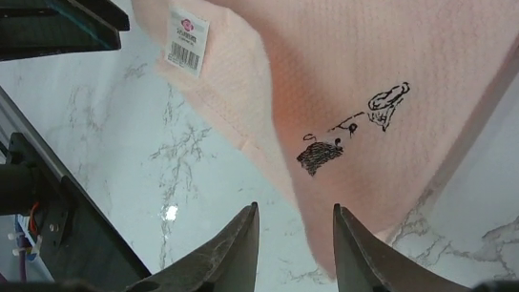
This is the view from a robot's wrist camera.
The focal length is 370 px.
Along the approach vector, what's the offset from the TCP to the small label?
6.5 inches in the pointing direction.

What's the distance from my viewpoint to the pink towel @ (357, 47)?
It's about 8.5 inches away.

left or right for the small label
Easy: left.

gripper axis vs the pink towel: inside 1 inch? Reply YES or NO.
NO.

